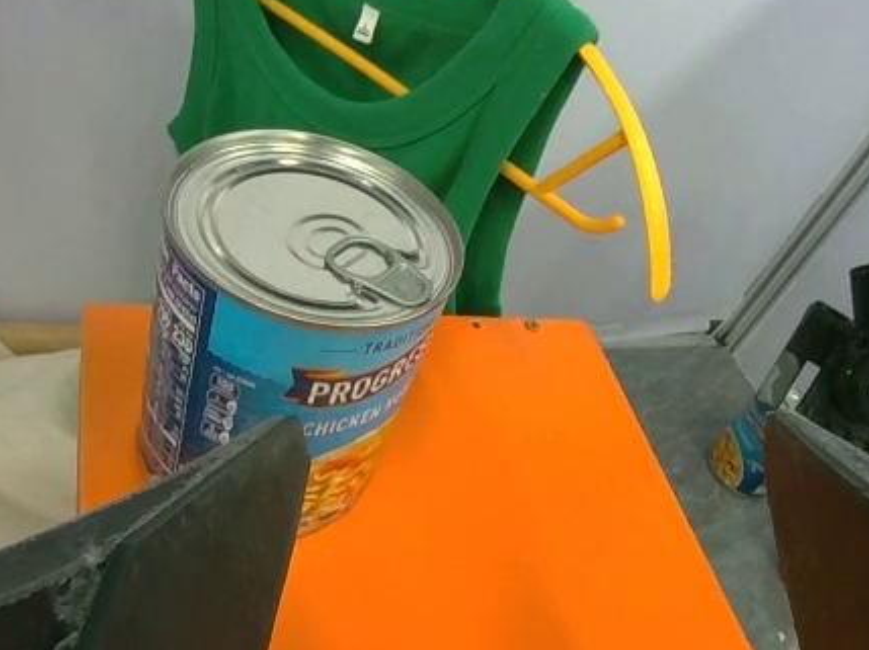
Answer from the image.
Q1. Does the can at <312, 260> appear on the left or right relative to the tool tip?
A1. left

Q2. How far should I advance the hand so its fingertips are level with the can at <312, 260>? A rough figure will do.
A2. 3 in

